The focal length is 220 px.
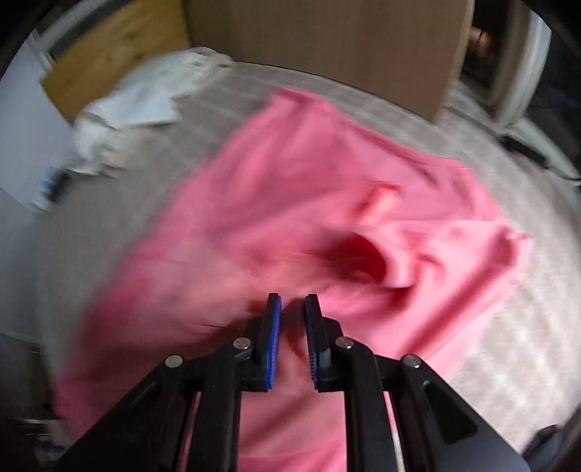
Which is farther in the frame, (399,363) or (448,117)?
(448,117)

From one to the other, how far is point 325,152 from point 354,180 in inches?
1.70

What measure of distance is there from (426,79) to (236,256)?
0.256 meters

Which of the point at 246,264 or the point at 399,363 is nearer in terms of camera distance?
the point at 399,363

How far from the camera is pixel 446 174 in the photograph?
169 mm

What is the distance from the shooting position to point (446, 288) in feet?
0.437

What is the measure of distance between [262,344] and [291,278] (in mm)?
75

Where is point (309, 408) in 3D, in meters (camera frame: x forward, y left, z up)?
(0.121, -0.013, -0.114)

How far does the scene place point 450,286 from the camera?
0.437ft

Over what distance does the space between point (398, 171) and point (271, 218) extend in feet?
0.398

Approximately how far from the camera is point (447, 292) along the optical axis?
132 mm

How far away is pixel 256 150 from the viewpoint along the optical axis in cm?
21.0

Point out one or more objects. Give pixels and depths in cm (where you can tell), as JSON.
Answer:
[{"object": "pink garment", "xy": [327, 189], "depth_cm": 17.9}, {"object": "cardboard panel", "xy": [327, 40]}]

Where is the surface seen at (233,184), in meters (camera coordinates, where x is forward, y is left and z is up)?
(0.200, 0.053, 0.053)

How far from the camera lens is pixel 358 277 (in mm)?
148

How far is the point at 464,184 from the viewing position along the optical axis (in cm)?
16.1

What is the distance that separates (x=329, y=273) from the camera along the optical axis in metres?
0.156

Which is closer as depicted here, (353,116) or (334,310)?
(334,310)
